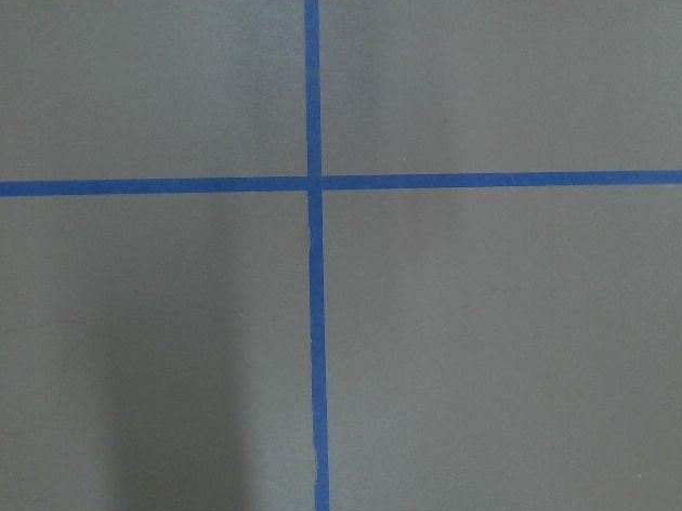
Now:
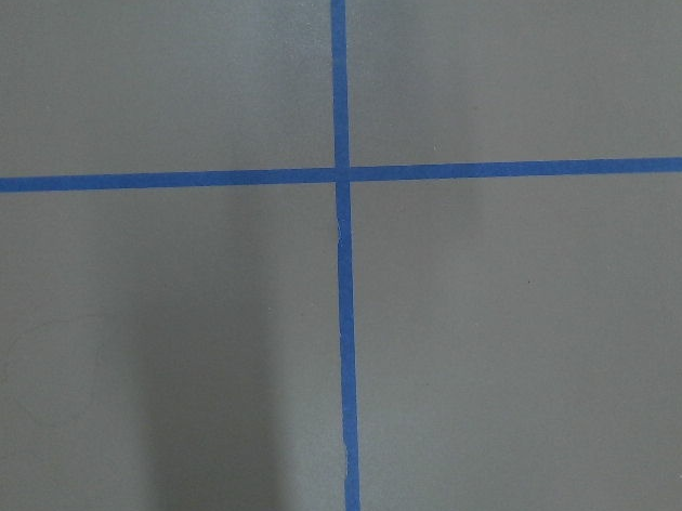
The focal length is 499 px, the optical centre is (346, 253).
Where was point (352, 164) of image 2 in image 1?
[324, 173]
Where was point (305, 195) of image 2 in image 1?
[278, 203]
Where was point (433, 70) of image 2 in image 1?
[403, 84]
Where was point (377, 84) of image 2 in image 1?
[349, 96]
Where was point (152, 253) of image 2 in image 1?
[123, 259]
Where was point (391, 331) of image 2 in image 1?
[361, 337]
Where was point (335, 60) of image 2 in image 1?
[308, 71]
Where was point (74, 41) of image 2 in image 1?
[47, 47]
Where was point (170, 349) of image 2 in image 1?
[141, 354]
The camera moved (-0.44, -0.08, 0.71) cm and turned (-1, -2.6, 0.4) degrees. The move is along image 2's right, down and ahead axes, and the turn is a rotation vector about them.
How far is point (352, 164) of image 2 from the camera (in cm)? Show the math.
In image 1: (324, 173)
Lens distortion: small
With the camera's turn undone = (324, 173) rotated by (1, 2.6, -0.4) degrees = (346, 164)
Shift in x = 346 - 352 = -6 px, too small to triangulate
Depth by eye: about 34.5 cm
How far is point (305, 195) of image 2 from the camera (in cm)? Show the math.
In image 1: (278, 203)
Lens distortion: small
With the camera's turn undone = (278, 203) rotated by (1, 2.6, -0.4) degrees = (300, 195)
Shift in x = 300 - 305 = -5 px, too small to triangulate
Depth by eye: about 34.3 cm
